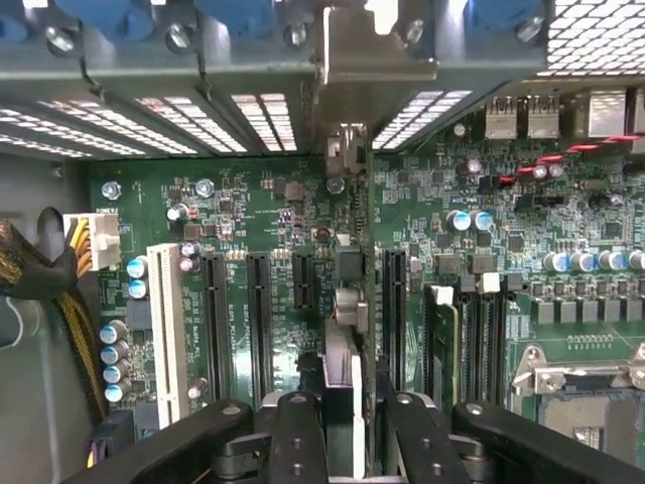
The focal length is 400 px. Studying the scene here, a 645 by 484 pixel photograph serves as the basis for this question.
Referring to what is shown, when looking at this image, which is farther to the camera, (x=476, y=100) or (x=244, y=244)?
(x=244, y=244)

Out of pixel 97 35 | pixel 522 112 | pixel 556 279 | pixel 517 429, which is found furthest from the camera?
pixel 556 279

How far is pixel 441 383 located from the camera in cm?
17.3

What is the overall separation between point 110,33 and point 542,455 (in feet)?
0.37

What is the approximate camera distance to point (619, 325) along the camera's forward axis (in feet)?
0.62

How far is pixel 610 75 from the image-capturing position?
0.462 ft

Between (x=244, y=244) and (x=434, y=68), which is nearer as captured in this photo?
(x=434, y=68)

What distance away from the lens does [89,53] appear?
68 millimetres

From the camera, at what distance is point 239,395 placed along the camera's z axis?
18.7 centimetres

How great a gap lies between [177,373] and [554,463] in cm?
14.7

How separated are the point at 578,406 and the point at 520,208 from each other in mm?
101

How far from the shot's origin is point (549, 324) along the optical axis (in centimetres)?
18.7

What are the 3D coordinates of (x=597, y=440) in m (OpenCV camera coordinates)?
(0.135, 0.095, 0.192)

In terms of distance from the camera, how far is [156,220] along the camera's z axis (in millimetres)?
179

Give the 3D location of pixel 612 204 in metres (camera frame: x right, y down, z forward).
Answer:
(0.127, -0.019, 0.171)

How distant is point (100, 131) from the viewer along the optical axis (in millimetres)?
116

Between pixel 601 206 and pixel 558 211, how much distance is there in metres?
0.02

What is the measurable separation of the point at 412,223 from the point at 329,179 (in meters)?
0.04

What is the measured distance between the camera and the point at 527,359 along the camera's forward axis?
0.19 metres

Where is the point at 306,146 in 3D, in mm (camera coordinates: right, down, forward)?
(-6, -40, 158)

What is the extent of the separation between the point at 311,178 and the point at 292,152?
1.5 cm

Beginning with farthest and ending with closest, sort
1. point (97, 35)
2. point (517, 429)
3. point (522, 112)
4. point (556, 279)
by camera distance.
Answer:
1. point (556, 279)
2. point (522, 112)
3. point (517, 429)
4. point (97, 35)

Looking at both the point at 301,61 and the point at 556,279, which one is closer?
the point at 301,61
